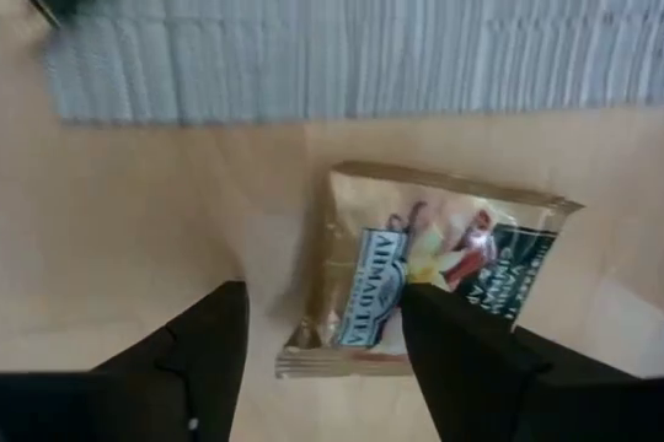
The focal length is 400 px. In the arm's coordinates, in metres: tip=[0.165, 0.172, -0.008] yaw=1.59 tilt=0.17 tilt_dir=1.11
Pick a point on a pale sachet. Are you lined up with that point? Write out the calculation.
Pale sachet: pixel (432, 278)
Spot straight below the gripper: (323, 290)
Gap right in the picture ≈ 0.023 m
Gap up in the picture ≈ 0.011 m
Picture right, in the arm's axes = (cos(yaw), sin(yaw)) = (cos(1.59), sin(1.59)) = (-0.019, 1.000)
Picture up, in the arm's axes = (-sin(yaw), cos(yaw)) = (-1.000, -0.019)
Move = gap right · picture right + gap up · picture up = 0.023 · (-0.019, 1.000) + 0.011 · (-1.000, -0.019) = (-0.011, 0.023) m
Target = tip + move = (0.165, 0.172) + (-0.011, 0.023) = (0.154, 0.195) m
Distance to move = √((-0.011)² + 0.023²) = 0.025 m
Lined up (within 0.02 m)? 0.025 ≥ 0.02, so no
